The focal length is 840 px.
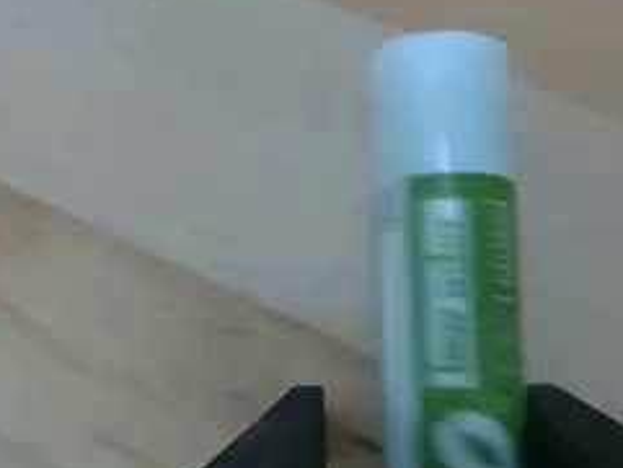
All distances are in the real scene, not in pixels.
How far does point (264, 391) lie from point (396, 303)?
26 millimetres

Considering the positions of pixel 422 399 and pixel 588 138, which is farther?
pixel 588 138

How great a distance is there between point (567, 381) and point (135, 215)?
2.45 inches

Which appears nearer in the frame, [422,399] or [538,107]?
[422,399]

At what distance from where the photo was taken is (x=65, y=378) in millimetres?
114

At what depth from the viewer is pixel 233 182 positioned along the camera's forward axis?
0.117m

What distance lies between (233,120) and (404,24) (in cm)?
2.7

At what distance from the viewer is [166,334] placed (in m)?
0.114

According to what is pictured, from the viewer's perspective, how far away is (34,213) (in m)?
0.119

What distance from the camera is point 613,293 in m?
0.109

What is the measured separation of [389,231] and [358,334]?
0.019 meters

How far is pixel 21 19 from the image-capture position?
12.5cm

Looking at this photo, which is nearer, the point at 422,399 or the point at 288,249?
the point at 422,399

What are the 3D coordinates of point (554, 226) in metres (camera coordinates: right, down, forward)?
(0.033, -0.001, 0.111)

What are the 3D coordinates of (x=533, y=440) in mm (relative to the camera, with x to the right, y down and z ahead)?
(26, 24, 97)

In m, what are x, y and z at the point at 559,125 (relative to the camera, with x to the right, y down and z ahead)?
(0.034, -0.015, 0.114)

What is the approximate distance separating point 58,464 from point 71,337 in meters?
0.017

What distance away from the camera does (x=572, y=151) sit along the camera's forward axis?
0.113 m

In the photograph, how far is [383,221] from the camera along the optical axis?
9.9 centimetres

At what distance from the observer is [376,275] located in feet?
0.370
